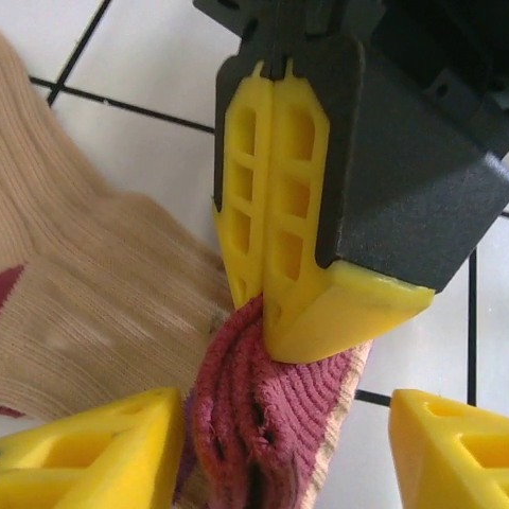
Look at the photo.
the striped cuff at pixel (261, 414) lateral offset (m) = 0.005 left
